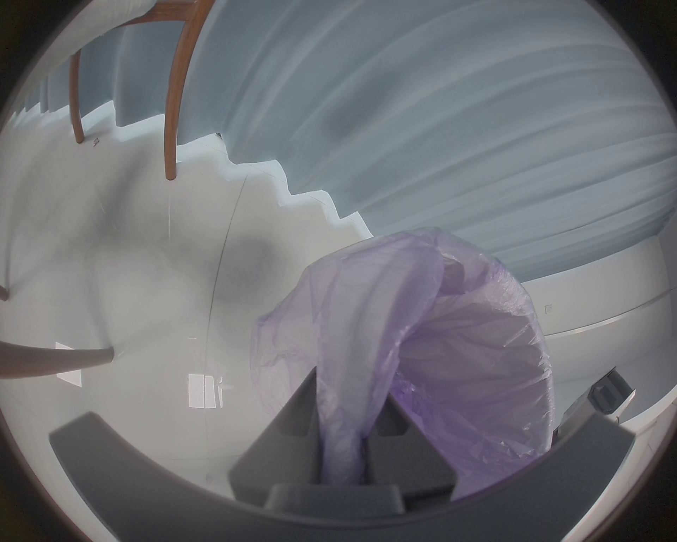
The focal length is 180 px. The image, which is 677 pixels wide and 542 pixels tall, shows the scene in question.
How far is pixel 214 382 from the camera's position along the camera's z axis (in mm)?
298

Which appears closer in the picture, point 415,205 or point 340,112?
point 340,112

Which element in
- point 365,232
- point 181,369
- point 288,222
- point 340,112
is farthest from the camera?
point 365,232

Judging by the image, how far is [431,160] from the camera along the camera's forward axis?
0.413m

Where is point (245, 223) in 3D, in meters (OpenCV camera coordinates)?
(-0.240, -0.124, 0.433)

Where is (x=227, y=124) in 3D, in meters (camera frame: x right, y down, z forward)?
(-0.260, -0.345, 0.311)

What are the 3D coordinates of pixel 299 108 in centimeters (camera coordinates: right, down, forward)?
(-8.8, -37.0, 32.4)

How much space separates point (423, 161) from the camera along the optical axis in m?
0.426

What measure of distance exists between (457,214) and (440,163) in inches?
10.79

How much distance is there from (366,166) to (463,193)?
333 millimetres

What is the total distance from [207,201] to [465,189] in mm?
742

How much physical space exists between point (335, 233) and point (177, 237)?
0.514m

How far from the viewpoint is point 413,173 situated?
45.6cm

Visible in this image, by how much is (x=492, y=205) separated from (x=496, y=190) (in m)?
0.093

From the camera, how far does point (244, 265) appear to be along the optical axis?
1.338 ft

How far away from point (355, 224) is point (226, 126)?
0.585 metres

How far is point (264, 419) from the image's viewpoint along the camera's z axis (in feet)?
1.139

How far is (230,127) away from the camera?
0.315 metres

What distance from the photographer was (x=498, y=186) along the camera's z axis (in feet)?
1.458

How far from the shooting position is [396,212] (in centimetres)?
65.4

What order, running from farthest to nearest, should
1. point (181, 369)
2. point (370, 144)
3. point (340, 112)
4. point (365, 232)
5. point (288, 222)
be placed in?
point (365, 232), point (288, 222), point (370, 144), point (340, 112), point (181, 369)

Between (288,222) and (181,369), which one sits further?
(288,222)

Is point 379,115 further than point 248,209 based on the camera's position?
No
